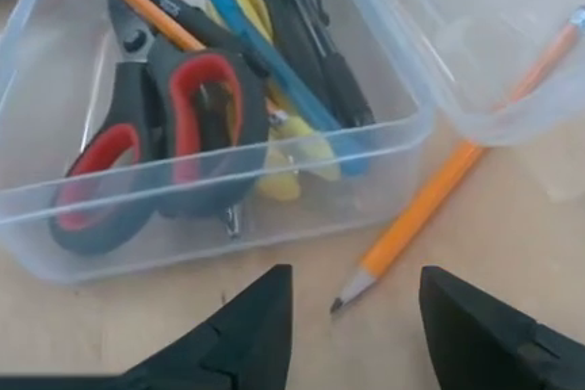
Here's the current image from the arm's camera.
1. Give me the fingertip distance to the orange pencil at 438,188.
2.0 inches
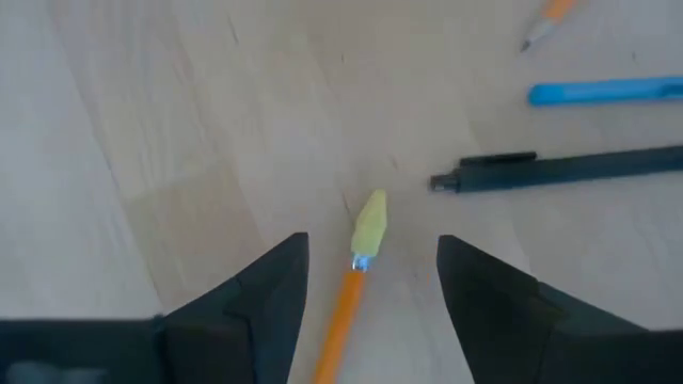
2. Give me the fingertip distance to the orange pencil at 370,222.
0.9 inches
